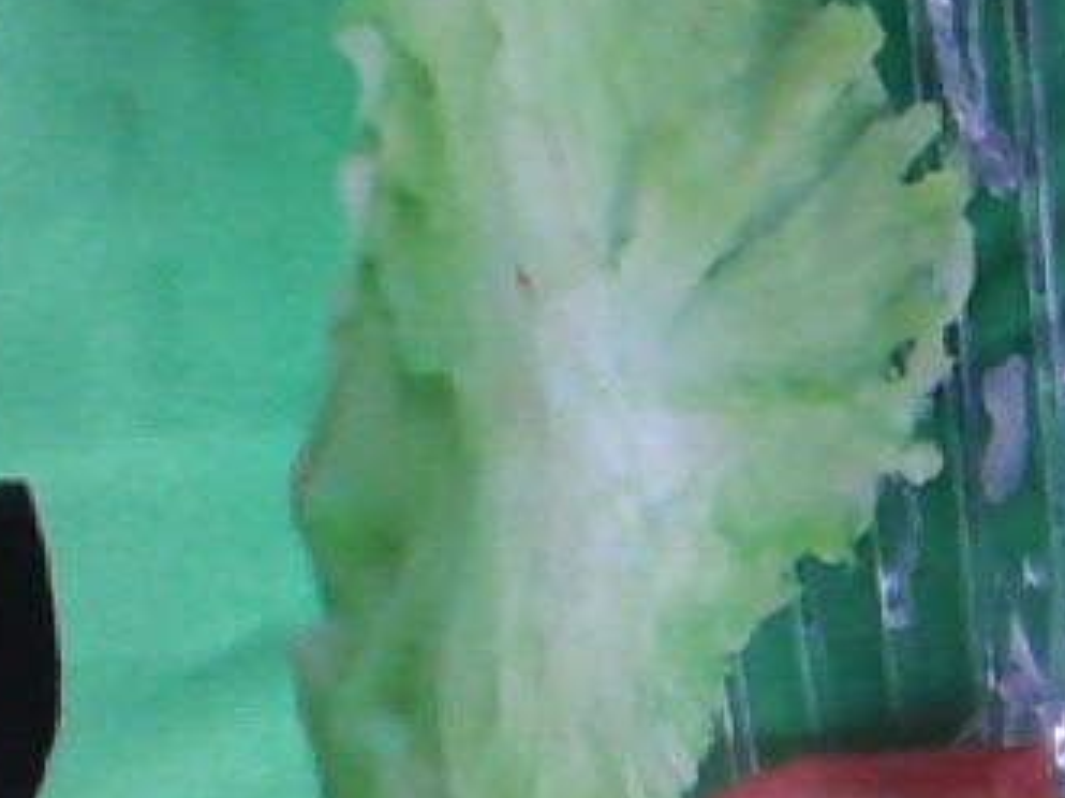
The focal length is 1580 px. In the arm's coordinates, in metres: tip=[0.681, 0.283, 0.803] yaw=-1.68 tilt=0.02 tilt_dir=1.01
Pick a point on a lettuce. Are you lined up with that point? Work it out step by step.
Lettuce: pixel (622, 436)
Going straight down, the gripper lands at: (617, 312)
Error right in the image ≈ 0.002 m
Error up in the image ≈ -0.015 m
Image right, in the arm's axes = (cos(yaw), sin(yaw)) = (cos(-1.68), sin(-1.68)) = (-0.109, -0.994)
Image up, in the arm's axes = (-sin(yaw), cos(yaw)) = (0.994, -0.109)
Move = error right × image right + error up × image up = 0.002 × (-0.109, -0.994) + (-0.015) × (0.994, -0.109) = (-0.015, 0.000) m
New position = tip + move = (0.681, 0.283) + (-0.015, 0.000) = (0.666, 0.283) m
Length of the move = √((-0.015)² + 0.000²) = 0.015 m
Lined up (within 0.02 m)? 0.015 < 0.02, so yes
